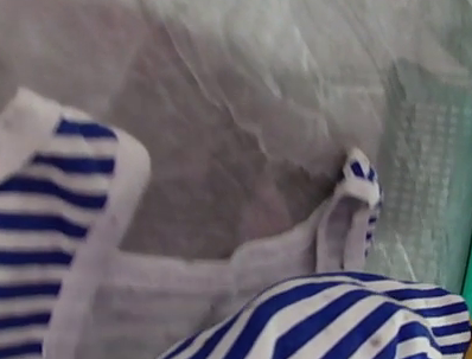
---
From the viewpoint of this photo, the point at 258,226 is 207 millimetres away.
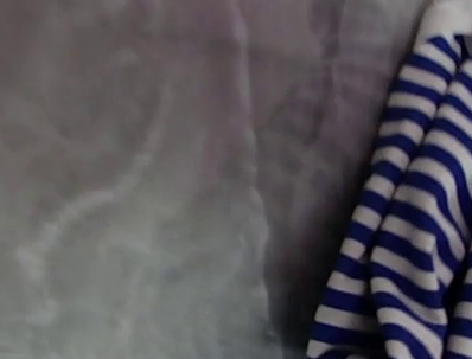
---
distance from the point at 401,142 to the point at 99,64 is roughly 91 millimetres
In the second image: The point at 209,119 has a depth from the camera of 95 millimetres.
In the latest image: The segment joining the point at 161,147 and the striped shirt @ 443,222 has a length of 78 millimetres.
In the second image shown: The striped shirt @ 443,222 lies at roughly 123 millimetres from the camera.
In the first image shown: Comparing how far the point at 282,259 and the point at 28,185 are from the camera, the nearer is the point at 28,185.
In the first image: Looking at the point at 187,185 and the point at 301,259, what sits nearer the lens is the point at 187,185.
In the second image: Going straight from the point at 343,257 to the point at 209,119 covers 58 millimetres.
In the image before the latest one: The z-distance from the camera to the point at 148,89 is 157 millimetres.
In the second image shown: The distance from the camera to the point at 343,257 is 130 millimetres.
